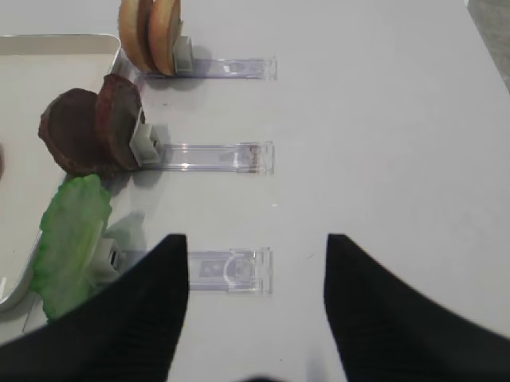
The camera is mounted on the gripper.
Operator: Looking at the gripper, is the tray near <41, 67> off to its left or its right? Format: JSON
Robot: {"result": "left"}
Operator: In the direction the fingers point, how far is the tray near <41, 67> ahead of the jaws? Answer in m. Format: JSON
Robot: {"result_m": 0.365}
